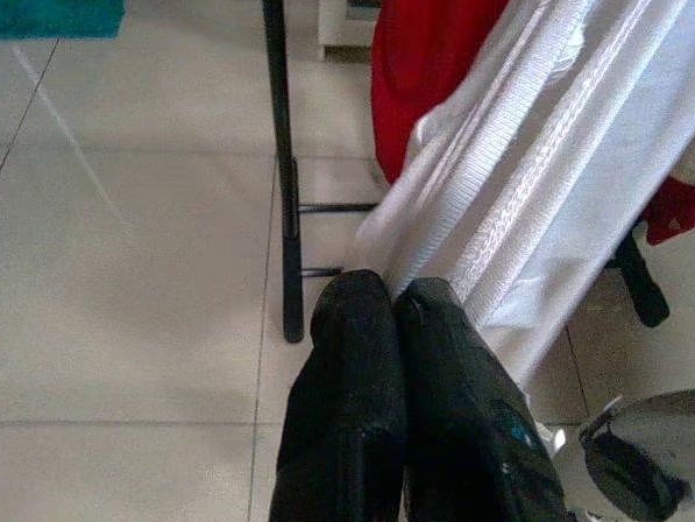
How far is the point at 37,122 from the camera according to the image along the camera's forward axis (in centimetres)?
95.4

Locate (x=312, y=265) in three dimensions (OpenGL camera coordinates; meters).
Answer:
(-0.063, -0.007, -0.868)

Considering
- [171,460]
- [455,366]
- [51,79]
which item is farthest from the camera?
[51,79]

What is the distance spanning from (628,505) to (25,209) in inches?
39.59

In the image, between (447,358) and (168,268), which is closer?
(447,358)

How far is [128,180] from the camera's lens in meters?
0.914

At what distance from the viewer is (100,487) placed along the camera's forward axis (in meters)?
0.682

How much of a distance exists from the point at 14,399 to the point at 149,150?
49.8 centimetres

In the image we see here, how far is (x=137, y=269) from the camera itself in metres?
0.836

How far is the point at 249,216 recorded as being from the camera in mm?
898

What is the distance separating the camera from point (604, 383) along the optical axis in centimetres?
82.1

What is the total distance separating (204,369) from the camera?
76.7 centimetres

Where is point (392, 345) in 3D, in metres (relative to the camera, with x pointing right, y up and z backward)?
(0.007, -0.012, -0.068)

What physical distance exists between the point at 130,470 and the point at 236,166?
56.6cm

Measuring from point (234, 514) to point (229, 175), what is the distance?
59.5 centimetres

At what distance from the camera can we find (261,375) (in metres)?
0.771

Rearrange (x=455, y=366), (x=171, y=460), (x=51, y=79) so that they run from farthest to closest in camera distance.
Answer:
1. (x=51, y=79)
2. (x=171, y=460)
3. (x=455, y=366)

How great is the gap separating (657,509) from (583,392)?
45.4 cm

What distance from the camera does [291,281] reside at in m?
0.816

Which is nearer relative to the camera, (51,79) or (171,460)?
(171,460)

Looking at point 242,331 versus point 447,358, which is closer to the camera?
point 447,358

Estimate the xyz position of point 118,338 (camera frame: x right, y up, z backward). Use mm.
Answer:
(-378, -128, -781)

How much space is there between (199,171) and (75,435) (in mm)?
504
